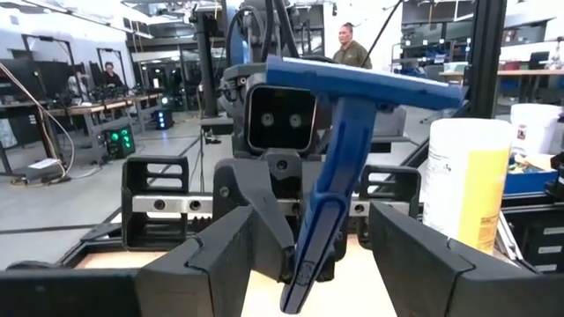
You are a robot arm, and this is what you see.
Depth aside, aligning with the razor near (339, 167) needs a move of 7 millimeters to the right and 24 millimeters up.
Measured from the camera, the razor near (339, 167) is 86 millimeters away.
